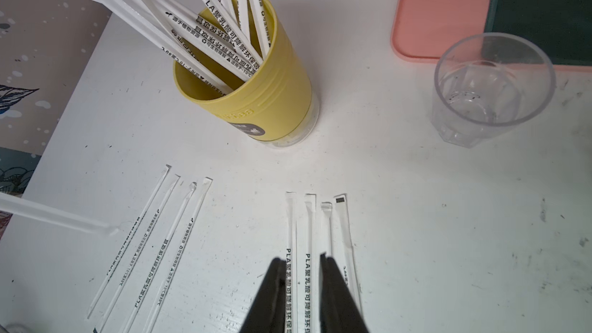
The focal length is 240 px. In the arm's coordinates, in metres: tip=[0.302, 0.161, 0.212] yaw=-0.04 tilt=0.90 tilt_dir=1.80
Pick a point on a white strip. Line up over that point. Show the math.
White strip: at (139, 218)
Going straight down, the gripper lands at: (357, 250)
Error right in the picture ≈ -0.347 m
Error up in the picture ≈ 0.036 m
Picture right, in the arm's axes = (cos(yaw), sin(yaw)) = (cos(-0.04), sin(-0.04)) = (0.999, -0.040)
Picture up, in the arm's axes = (-sin(yaw), cos(yaw)) = (0.040, 0.999)
Move = error right × picture right + error up × picture up = -0.347 × (0.999, -0.040) + 0.036 × (0.040, 0.999) = (-0.345, 0.050) m
Target = tip + move = (0.302, 0.161) + (-0.345, 0.050) = (-0.043, 0.211) m
Length of the move = √((-0.345)² + 0.050²) = 0.349 m
Lined up to begin with (within 0.02 m)? 0.349 ≥ 0.02, so no
